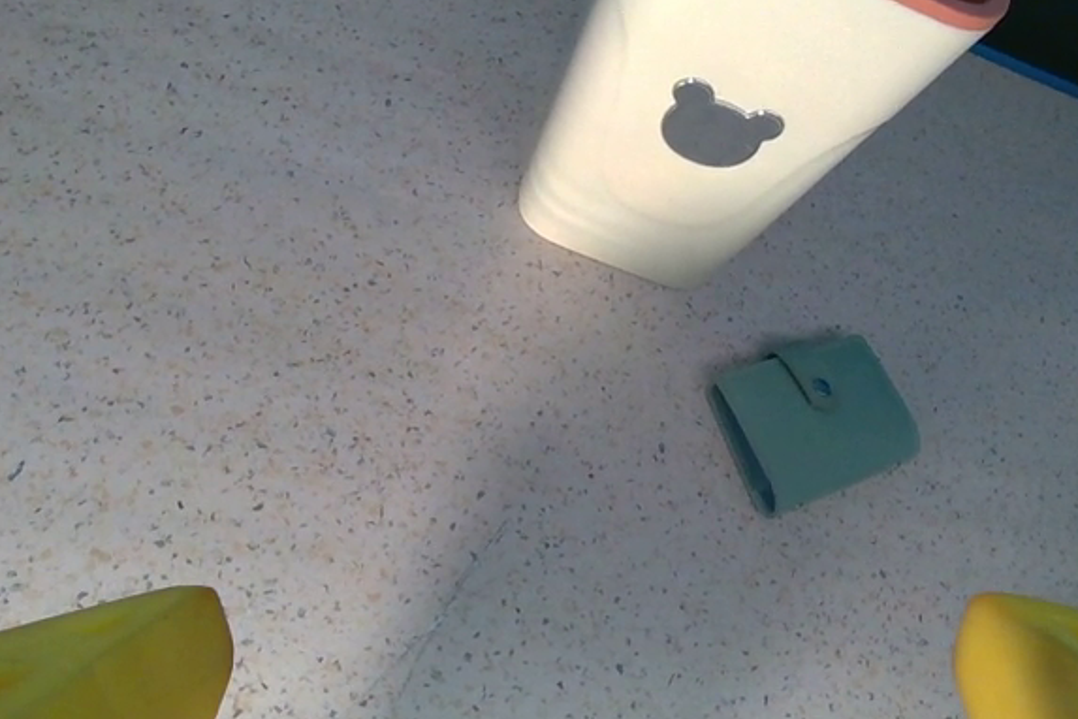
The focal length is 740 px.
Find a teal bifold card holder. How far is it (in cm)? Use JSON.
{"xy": [815, 418], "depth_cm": 37.8}
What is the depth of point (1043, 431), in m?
0.460
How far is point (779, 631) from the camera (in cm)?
34.9
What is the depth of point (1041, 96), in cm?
61.6
